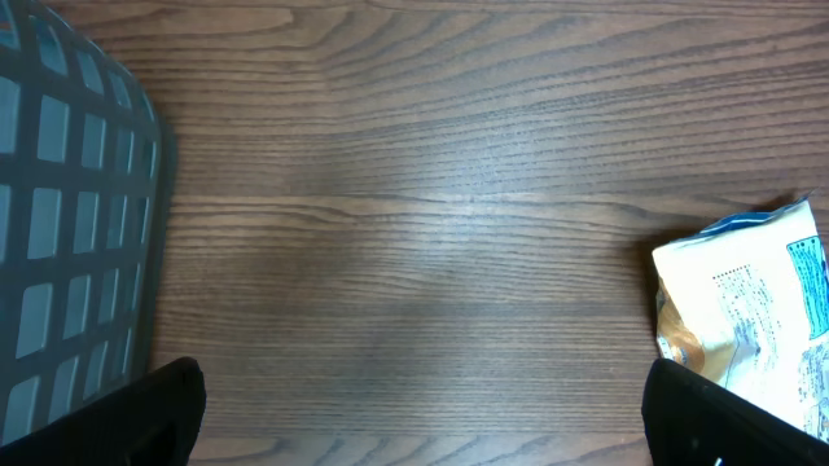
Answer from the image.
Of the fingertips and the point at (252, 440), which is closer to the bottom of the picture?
The point at (252, 440) is nearer the bottom of the picture than the fingertips.

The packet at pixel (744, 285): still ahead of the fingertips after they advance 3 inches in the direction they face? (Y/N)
Y

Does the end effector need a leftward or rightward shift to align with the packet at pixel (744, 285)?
Going by the photo, right.

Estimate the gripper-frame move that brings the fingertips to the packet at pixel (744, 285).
It's 8.3 inches to the right, 3.0 inches down and 6.1 inches forward in the gripper's frame.

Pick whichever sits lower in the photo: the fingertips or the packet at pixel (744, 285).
The fingertips are lower in the photo.

